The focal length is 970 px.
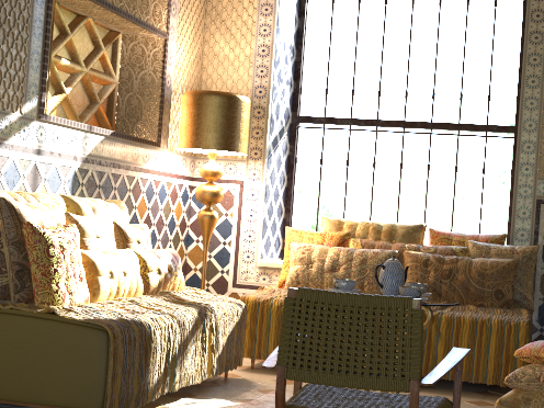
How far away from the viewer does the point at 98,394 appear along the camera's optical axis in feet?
21.5

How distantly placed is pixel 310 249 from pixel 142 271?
93.9 inches

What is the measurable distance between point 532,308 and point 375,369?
233 inches

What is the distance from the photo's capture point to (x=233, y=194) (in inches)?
442

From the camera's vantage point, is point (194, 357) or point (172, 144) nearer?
point (194, 357)

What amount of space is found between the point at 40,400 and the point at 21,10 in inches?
119

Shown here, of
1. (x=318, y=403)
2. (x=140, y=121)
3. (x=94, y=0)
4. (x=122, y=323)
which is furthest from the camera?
(x=140, y=121)

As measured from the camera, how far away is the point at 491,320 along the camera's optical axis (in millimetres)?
9081

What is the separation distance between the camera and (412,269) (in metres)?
9.86

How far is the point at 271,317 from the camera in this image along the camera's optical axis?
9645mm

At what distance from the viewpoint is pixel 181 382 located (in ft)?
25.2

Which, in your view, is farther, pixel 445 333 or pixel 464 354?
pixel 445 333

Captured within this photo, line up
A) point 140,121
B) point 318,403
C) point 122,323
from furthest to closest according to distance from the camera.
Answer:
point 140,121
point 122,323
point 318,403

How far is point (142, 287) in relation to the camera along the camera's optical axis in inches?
323

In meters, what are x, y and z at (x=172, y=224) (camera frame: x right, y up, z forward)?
(-1.09, -0.23, 10.86)

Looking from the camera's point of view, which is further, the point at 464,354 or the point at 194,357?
the point at 194,357

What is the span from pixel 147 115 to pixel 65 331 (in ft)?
13.1

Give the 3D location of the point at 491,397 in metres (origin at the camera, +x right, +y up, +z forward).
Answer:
(2.06, -1.81, 8.96)

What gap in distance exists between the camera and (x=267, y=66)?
1116cm

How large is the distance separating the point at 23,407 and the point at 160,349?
1073mm

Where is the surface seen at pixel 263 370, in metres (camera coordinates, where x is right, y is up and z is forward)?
(-0.08, -1.67, 9.74)

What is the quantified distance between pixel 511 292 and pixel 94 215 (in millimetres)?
4167

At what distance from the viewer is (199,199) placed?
1039 cm
